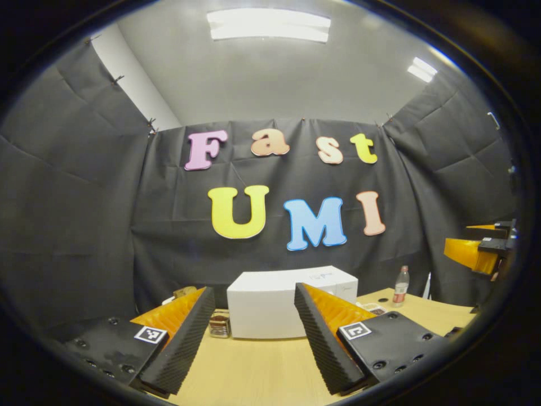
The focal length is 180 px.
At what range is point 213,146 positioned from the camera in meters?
1.200

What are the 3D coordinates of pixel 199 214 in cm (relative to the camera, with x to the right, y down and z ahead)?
(-40.1, 7.5, 96.5)

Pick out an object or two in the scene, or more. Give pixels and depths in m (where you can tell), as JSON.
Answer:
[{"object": "table", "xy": [251, 371]}, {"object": "microwave", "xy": [279, 304], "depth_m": 0.489}, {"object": "small bottle", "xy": [402, 285]}]

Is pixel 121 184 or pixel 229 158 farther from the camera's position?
pixel 229 158

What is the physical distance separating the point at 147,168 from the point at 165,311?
4.169 ft

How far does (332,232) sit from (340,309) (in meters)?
0.973

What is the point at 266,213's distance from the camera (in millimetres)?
1014

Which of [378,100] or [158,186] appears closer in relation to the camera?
[158,186]

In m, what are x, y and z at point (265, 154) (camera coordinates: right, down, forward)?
(-0.027, -0.371, 1.180)

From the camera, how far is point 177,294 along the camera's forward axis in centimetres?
54.7

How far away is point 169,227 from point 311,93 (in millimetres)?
2647

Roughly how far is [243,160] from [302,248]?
28.83 inches

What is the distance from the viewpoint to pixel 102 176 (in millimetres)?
643

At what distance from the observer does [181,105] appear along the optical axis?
2.341 m

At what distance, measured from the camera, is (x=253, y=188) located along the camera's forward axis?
1.059 meters

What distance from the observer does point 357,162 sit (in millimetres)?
1193

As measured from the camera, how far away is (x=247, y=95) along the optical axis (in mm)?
2273

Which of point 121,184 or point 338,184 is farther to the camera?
point 338,184
